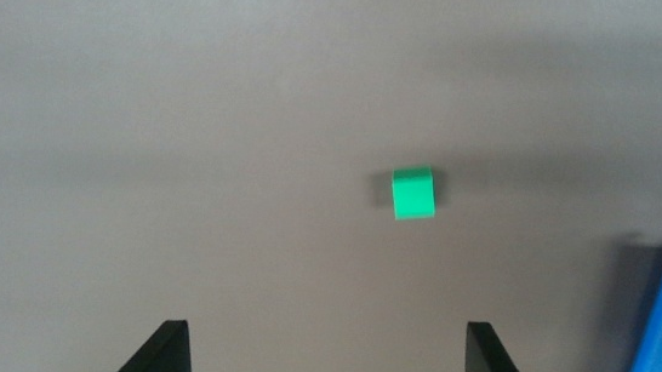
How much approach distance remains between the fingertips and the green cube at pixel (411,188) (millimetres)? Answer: 256 mm
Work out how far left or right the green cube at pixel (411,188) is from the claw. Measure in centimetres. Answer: 5.8 cm to the right
